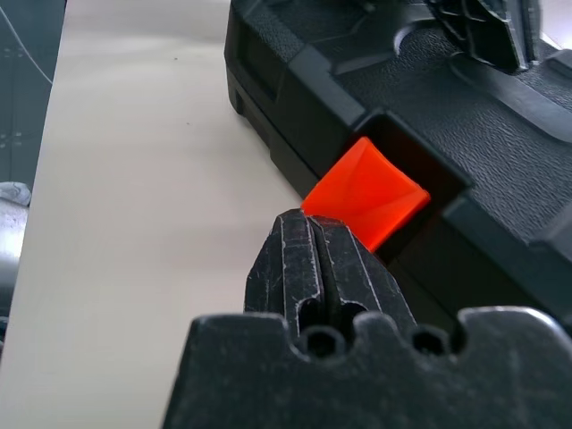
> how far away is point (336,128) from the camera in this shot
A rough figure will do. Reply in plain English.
It's roughly 118 millimetres from the lens.
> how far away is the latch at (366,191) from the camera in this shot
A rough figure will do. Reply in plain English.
It's roughly 108 millimetres from the lens.
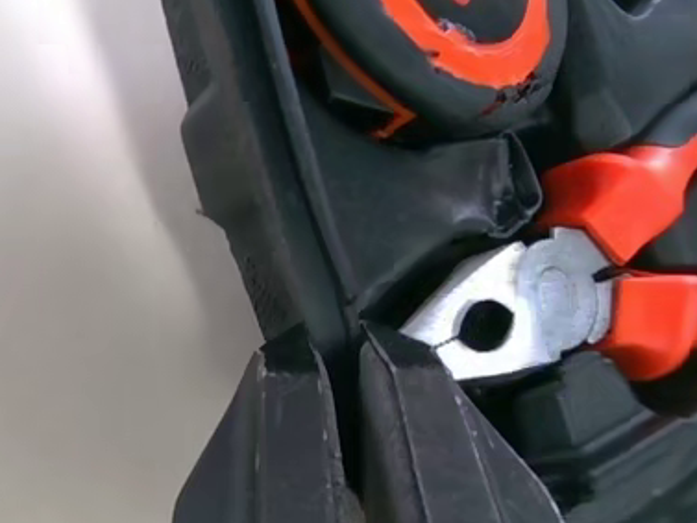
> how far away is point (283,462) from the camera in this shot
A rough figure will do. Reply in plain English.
It's roughly 66 millimetres from the lens.
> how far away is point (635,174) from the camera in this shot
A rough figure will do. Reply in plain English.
It's roughly 121 millimetres from the lens.
